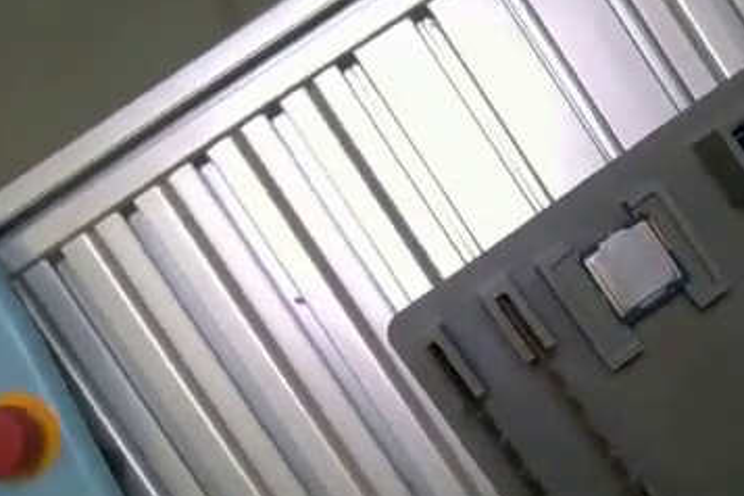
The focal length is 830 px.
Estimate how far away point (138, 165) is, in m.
0.37
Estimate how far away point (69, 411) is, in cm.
34.6
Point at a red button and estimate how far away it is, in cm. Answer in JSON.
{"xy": [1, 438], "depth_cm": 32.3}
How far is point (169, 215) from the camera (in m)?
0.37
